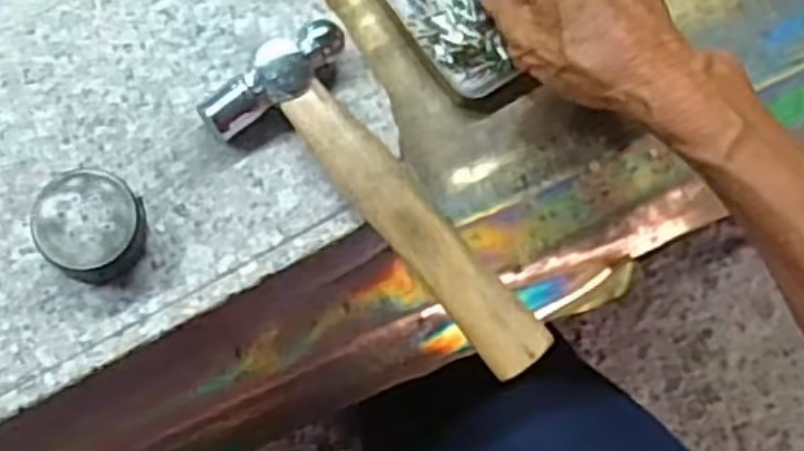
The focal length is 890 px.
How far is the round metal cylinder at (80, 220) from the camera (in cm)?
32.3
